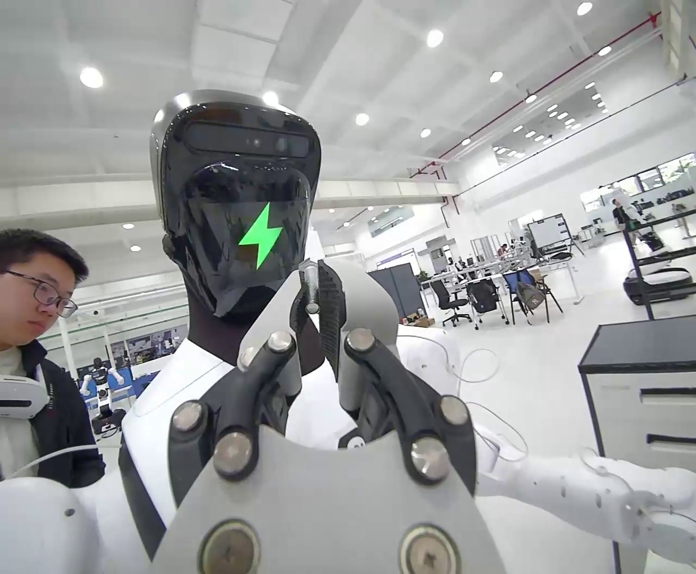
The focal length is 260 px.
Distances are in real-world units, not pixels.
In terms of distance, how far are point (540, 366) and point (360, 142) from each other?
16.670ft

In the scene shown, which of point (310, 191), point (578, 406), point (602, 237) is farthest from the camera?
point (602, 237)

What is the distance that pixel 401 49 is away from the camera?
147.31 inches

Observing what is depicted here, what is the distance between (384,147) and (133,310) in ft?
21.152

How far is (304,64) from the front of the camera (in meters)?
3.817

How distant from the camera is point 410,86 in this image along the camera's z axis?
4379 millimetres

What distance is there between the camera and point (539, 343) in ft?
9.099

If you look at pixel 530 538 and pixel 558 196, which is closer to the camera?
pixel 530 538

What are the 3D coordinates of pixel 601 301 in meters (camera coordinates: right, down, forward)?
(3.502, 0.313, 3.162)

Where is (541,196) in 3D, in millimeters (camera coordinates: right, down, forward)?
(4859, -1906, 5825)

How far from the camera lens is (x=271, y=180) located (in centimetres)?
23.8

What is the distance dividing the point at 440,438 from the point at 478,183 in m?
8.056

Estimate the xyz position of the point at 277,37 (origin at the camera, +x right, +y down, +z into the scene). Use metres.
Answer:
(-0.746, -3.221, 3.364)

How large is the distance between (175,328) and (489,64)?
787.0 cm

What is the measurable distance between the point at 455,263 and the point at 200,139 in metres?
6.792

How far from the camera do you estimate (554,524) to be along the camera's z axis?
101.6cm

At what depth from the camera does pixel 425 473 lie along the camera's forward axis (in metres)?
0.053

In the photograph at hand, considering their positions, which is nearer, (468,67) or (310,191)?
(310,191)

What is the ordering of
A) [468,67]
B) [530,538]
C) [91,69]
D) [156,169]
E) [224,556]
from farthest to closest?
[468,67] > [91,69] > [530,538] > [156,169] > [224,556]

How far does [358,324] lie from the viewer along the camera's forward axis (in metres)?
0.097

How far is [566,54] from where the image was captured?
4.271 meters

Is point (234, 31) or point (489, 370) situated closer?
point (489, 370)

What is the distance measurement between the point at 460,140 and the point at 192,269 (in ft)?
25.331
